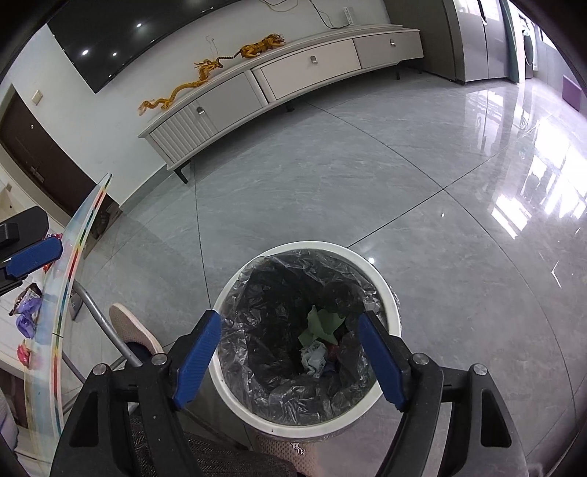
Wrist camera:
Comparing the green paper at (x=325, y=322) with the white bin at (x=312, y=245), the object at greater depth is the green paper.
Of the point at (x=375, y=210) and the table leg at (x=99, y=312), the more distant from the viewpoint is the point at (x=375, y=210).
The white printed plastic bag at (x=314, y=358) lies at roughly 349 millimetres from the camera.
The z-distance from the camera to the point at (x=135, y=268) is 937 millimetres.
The range offset of the point at (x=213, y=122) beyond the point at (x=342, y=270) is 684 millimetres.
The image puts the point at (x=418, y=160) at a depth of 648 millimetres.
